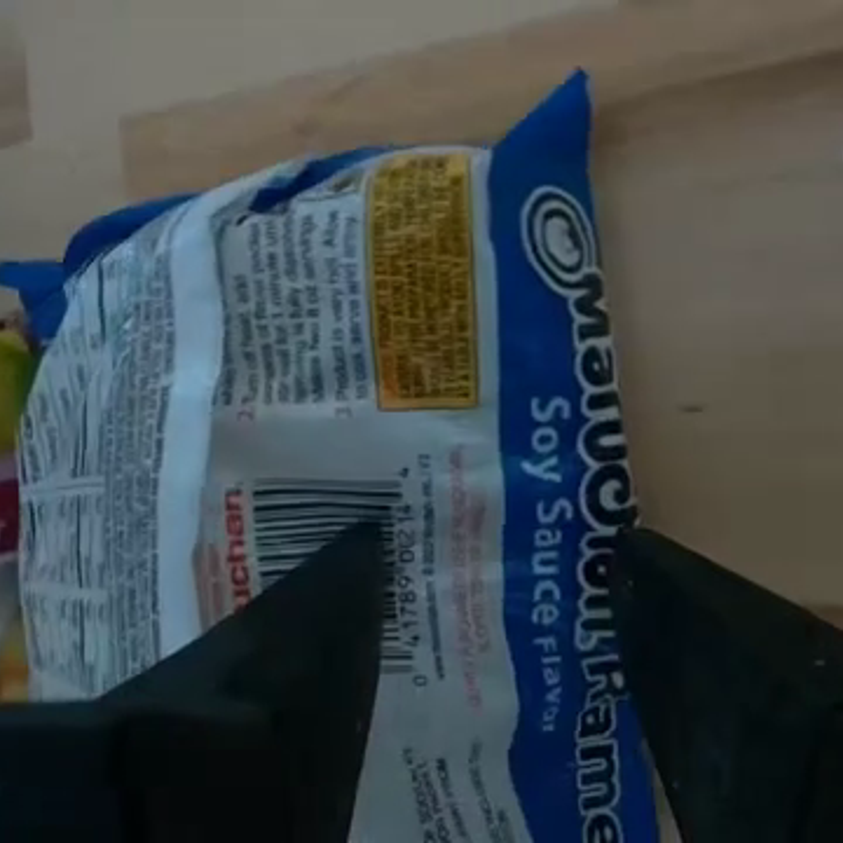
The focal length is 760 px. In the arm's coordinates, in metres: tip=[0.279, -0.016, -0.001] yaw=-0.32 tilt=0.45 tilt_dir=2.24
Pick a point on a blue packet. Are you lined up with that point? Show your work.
Blue packet: pixel (289, 401)
Where the gripper would land: (506, 560)
Error right in the picture ≈ -0.024 m
Error up in the picture ≈ 0.024 m
Picture right, in the arm's axes = (cos(yaw), sin(yaw)) = (cos(-0.32), sin(-0.32)) = (0.949, -0.315)
Picture up, in the arm's axes = (-sin(yaw), cos(yaw)) = (0.315, 0.949)
Move = error right × picture right + error up × picture up = -0.024 × (0.949, -0.315) + 0.024 × (0.315, 0.949) = (-0.015, 0.030) m
Goal = tip + move = (0.279, -0.016) + (-0.015, 0.030) = (0.264, 0.014) m
Distance to move = √((-0.015)² + 0.030²) = 0.034 m
Lined up (within 0.02 m)? 0.034 ≥ 0.02, so no
